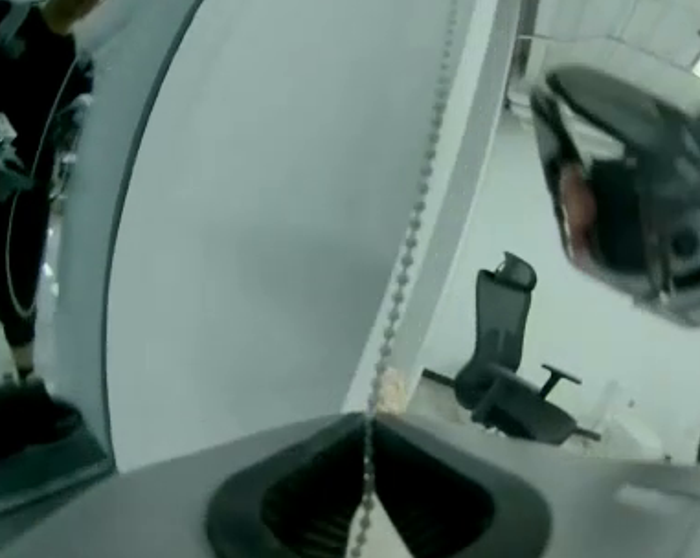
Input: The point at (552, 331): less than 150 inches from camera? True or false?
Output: true
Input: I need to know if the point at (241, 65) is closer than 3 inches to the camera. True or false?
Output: false
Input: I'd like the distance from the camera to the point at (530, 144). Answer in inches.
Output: 77.7 inches
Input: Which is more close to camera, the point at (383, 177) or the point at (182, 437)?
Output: the point at (383, 177)
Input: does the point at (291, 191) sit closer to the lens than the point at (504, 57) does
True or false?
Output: true
